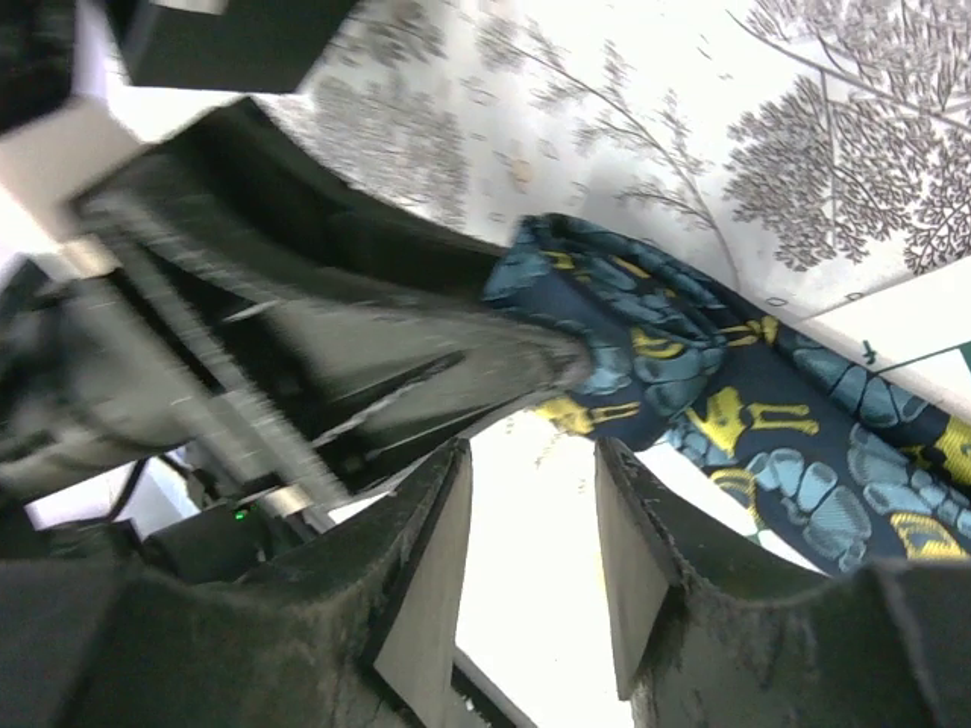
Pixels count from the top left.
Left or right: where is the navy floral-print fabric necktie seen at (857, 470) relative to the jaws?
Right.
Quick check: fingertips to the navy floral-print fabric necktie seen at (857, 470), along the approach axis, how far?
0.9 centimeters.
